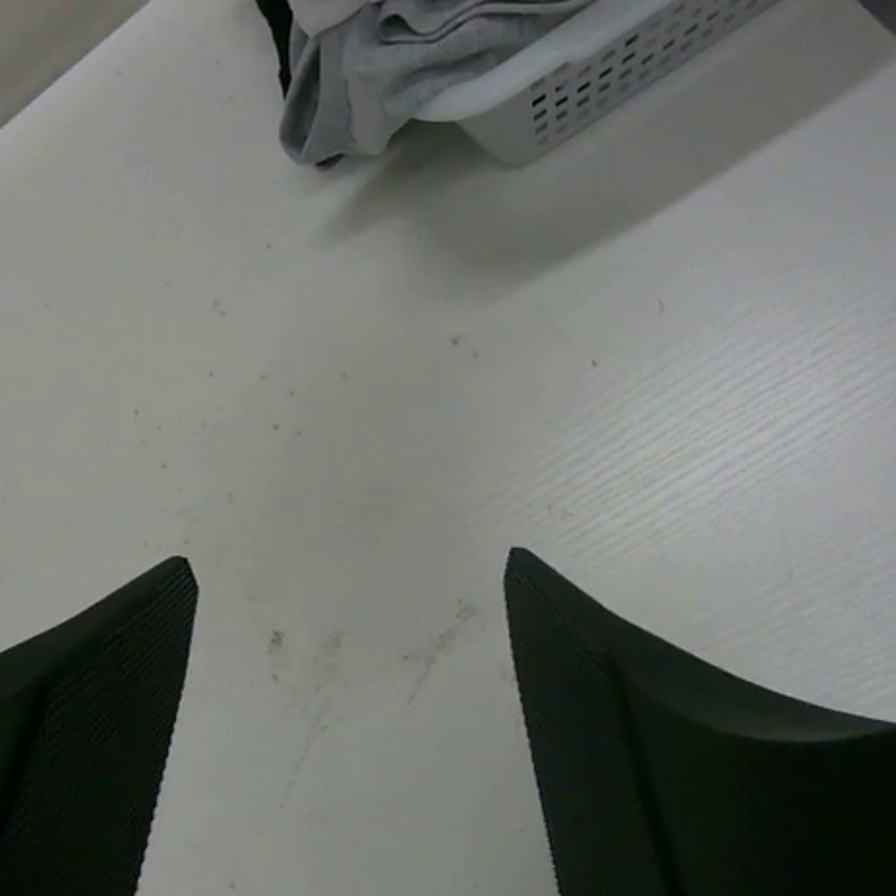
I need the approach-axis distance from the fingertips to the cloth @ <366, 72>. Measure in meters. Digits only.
0.218
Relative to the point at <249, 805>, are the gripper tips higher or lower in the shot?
higher
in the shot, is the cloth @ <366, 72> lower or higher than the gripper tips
higher
